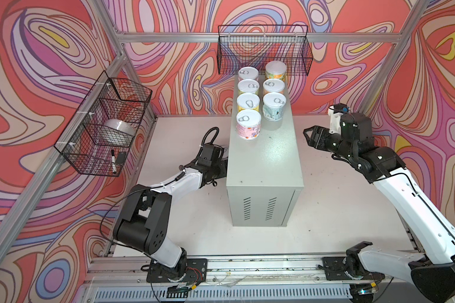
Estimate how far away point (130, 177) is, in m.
1.03
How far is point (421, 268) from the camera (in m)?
0.45
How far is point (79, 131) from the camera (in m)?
0.68
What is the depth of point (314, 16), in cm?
88.9
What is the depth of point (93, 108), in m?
0.73
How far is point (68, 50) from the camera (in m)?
0.68
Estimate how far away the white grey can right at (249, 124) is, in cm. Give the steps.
True size ≈ 9.6 cm
Endpoints: (249, 109), (249, 139)
Size in the image = 139 - 109 = 30 px
Focal length ≈ 220 px
Distance from the camera = focal length · true size / size in the image = 220 · 9.6 / 30 = 70.4 cm
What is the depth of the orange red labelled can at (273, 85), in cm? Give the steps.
True size ≈ 7.6 cm
Endpoints: (262, 85), (284, 85)
Size in the image = 284 - 262 = 22 px
Distance from the camera = focal length · true size / size in the image = 220 · 7.6 / 22 = 76.0 cm
